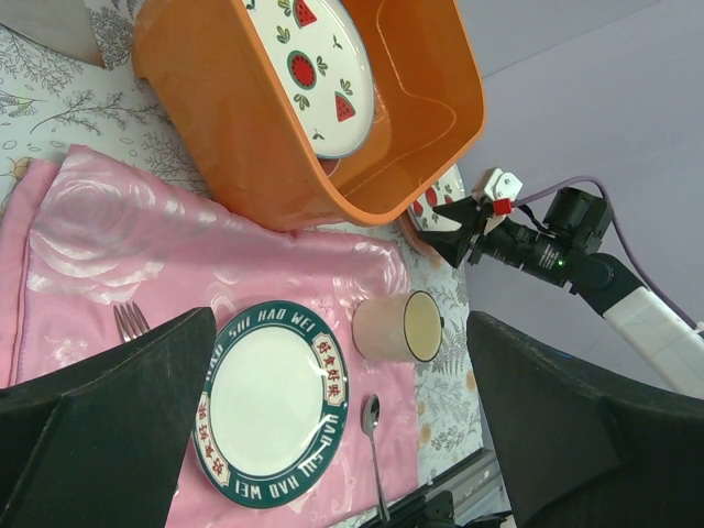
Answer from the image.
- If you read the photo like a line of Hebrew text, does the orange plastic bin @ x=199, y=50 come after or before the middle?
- after
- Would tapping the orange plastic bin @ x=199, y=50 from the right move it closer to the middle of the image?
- no
